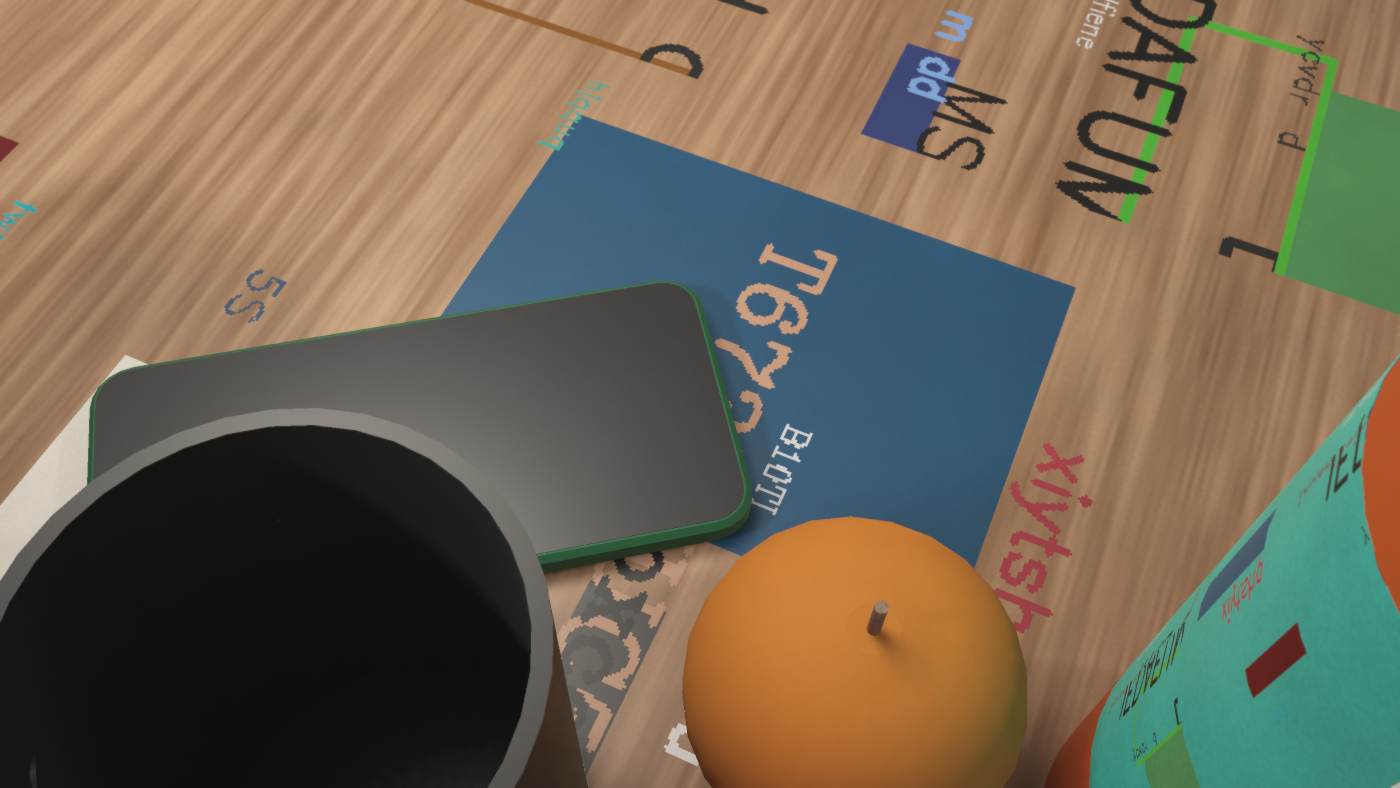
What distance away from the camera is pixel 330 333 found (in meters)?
0.333

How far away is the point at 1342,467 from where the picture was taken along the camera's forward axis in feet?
0.497

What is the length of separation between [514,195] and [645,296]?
0.184ft

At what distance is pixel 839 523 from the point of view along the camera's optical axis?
9.83 inches

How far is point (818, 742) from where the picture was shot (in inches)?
8.74

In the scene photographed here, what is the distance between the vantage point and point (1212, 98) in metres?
0.384

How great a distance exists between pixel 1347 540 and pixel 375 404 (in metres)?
0.227

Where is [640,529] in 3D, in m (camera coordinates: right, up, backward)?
(-0.014, -0.031, -0.296)

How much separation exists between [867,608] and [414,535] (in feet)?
0.265

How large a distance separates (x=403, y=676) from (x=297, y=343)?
0.092 m

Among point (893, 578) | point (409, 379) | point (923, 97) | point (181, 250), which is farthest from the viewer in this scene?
point (923, 97)

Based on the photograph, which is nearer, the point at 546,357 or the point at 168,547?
the point at 168,547

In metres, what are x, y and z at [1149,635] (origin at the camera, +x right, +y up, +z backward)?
(0.103, -0.055, -0.293)

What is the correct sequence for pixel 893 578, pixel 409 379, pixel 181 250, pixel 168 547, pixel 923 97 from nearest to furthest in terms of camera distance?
1. pixel 168 547
2. pixel 893 578
3. pixel 409 379
4. pixel 181 250
5. pixel 923 97

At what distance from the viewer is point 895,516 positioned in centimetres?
30.8

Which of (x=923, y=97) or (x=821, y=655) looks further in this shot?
(x=923, y=97)

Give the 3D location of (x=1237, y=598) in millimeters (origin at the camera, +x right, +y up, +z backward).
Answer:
(74, -28, -177)

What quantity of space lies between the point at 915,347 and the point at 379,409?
13.7 centimetres

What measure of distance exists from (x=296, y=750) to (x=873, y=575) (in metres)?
0.130

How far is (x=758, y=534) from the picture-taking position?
305 mm

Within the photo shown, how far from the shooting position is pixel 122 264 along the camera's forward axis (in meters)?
0.344

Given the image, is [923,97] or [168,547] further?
[923,97]

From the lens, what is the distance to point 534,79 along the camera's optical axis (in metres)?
0.383
